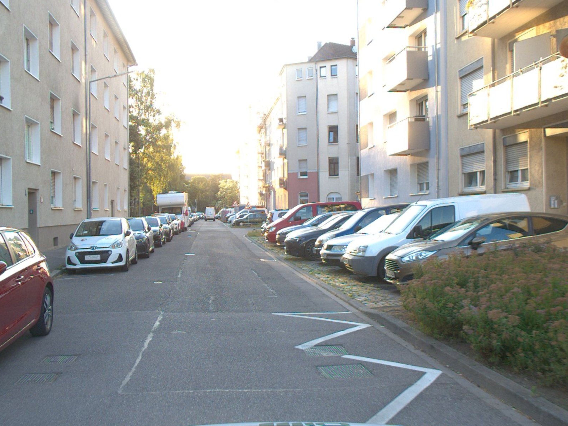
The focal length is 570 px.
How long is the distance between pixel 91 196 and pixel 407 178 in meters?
16.5

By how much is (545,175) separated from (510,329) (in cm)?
1215

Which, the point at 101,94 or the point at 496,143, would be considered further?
the point at 101,94

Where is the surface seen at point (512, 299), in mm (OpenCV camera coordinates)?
(2276, 828, 5771)

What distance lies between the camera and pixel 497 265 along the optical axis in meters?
7.52

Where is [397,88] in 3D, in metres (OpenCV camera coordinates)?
(5.12, -5.36, 25.89)

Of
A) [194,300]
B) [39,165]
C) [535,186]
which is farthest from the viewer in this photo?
[39,165]

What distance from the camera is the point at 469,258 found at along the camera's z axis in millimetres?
9013

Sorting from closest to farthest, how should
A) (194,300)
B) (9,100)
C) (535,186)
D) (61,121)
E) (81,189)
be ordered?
(194,300) < (535,186) < (9,100) < (61,121) < (81,189)

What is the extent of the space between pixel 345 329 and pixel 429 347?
57.9 inches

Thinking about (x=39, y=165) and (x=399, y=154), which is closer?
(x=39, y=165)

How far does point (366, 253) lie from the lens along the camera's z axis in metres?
12.7

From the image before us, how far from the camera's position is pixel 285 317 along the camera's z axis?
29.5ft

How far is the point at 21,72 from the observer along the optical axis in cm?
1979

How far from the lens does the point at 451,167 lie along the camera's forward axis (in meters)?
22.6

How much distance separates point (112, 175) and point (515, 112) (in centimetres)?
2847

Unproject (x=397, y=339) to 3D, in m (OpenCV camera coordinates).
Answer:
(1.49, 1.58, 7.56)

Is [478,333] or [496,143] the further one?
[496,143]

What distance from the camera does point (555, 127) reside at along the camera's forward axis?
15.8 metres

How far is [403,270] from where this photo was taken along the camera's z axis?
35.4 ft

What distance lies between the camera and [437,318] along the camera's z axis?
274 inches

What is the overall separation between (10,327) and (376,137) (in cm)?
2741

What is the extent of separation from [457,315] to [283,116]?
211ft
